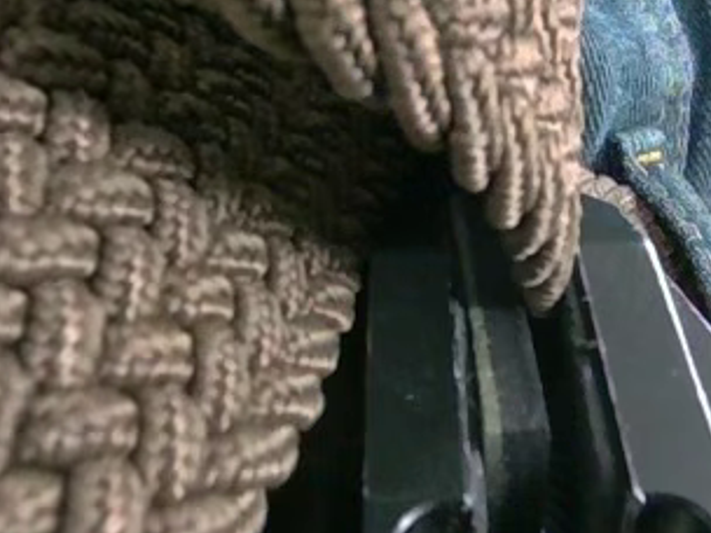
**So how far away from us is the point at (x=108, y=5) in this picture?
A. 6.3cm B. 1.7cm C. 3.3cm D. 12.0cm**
A

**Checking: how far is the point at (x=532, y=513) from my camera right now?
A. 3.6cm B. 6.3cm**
B

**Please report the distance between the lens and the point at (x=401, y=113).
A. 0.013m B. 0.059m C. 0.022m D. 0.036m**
B

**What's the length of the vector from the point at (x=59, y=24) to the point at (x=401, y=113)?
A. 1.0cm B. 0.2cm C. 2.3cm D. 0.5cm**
C

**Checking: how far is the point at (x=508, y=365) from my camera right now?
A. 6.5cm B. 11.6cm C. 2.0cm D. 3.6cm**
A

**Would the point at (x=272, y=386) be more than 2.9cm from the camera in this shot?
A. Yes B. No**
A

